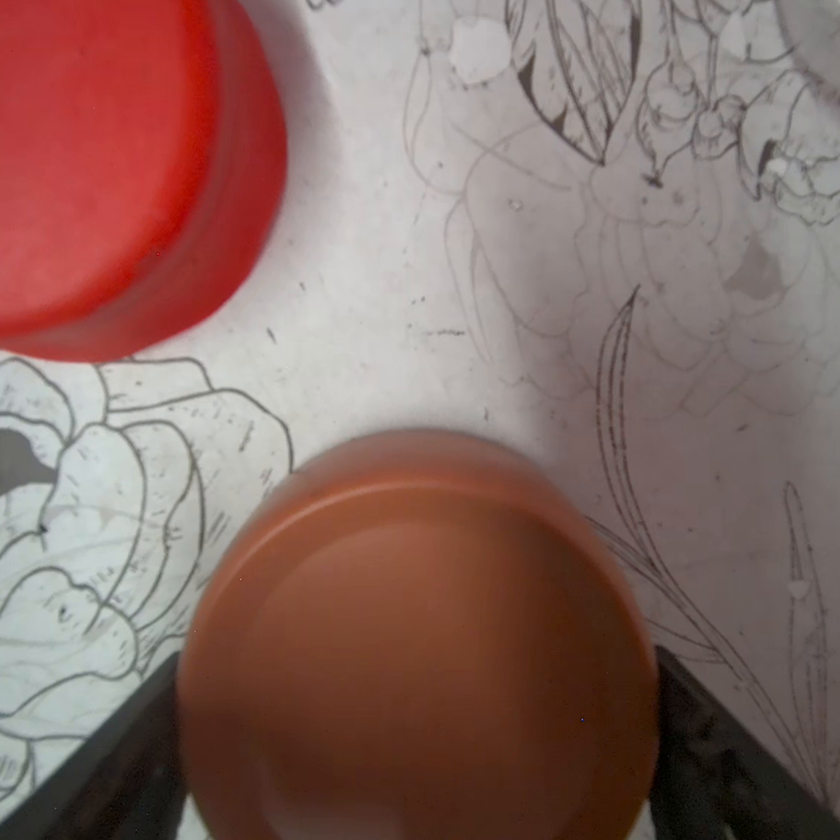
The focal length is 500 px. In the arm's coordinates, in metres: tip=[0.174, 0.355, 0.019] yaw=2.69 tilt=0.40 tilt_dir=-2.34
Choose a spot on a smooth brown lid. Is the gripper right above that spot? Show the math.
Smooth brown lid: pixel (421, 645)
Where the gripper would land: (418, 680)
Error right in the image ≈ -0.002 m
Error up in the image ≈ 0.013 m
Image right, in the arm's axes = (cos(yaw), sin(yaw)) = (cos(2.69), sin(2.69)) = (-0.900, 0.436)
Image up, in the arm's axes = (-sin(yaw), cos(yaw)) = (-0.436, -0.900)
Move = error right × image right + error up × image up = -0.002 × (-0.900, 0.436) + 0.013 × (-0.436, -0.900) = (-0.004, -0.013) m
Target = tip + move = (0.174, 0.355) + (-0.004, -0.013) = (0.170, 0.342) m
Length of the move = √((-0.004)² + (-0.013)²) = 0.014 m
Lined up (within 0.02 m)? 0.014 < 0.02, so yes
